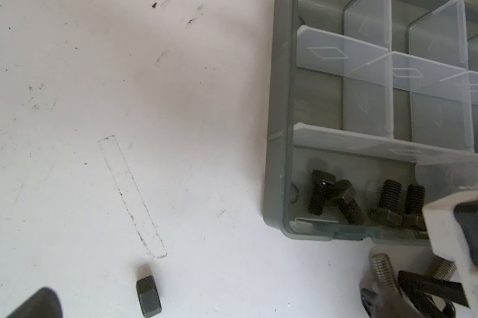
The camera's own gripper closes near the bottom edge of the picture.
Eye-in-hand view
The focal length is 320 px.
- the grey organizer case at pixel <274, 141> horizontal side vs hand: right
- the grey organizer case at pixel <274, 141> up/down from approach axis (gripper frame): down by 2.8 cm
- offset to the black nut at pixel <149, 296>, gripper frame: left by 4.3 cm, down by 9.1 cm, forward by 7.2 cm
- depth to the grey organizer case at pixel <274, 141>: 24.0 cm
